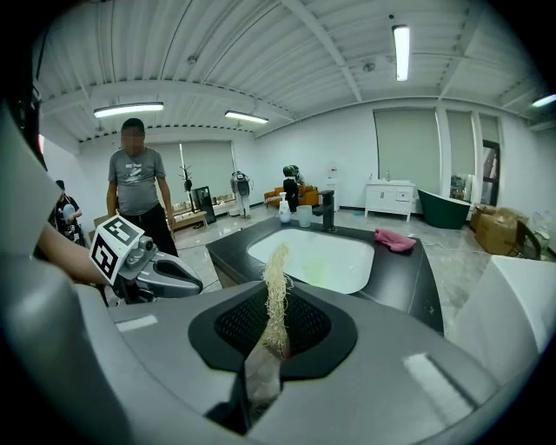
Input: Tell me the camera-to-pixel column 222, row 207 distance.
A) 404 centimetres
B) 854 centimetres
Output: A
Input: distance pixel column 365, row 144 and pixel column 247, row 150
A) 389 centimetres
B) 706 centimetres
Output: A
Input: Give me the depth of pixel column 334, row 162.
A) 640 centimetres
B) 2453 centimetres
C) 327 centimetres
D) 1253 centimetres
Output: C
